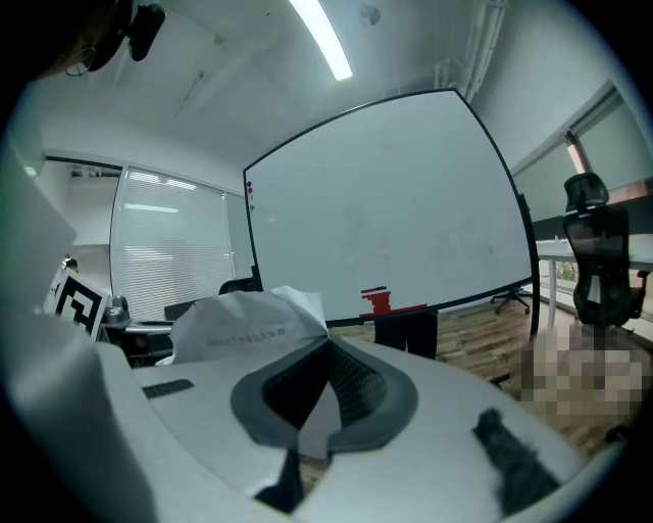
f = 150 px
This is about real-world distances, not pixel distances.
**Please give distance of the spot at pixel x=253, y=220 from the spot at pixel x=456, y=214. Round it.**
Approx. 89 centimetres

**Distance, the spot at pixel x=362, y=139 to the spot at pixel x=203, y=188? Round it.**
Approx. 221 centimetres

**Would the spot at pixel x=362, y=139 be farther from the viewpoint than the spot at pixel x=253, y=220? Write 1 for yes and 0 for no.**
0

